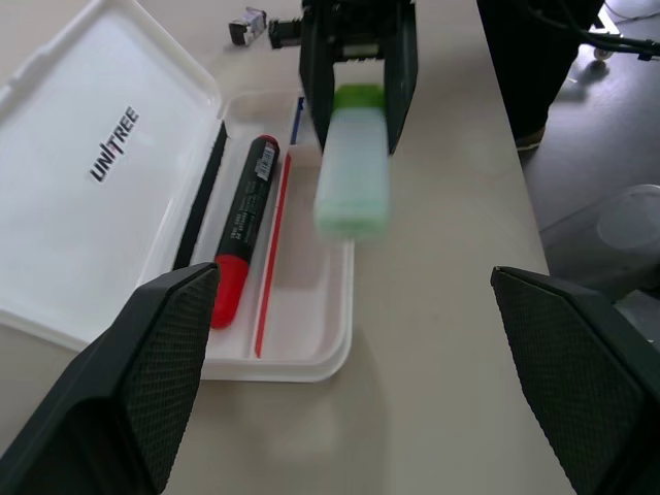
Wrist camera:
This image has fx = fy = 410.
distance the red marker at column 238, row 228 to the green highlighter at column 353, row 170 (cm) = 7.3
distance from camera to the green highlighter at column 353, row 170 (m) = 0.156
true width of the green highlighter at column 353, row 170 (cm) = 2.6
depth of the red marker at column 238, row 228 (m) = 0.201
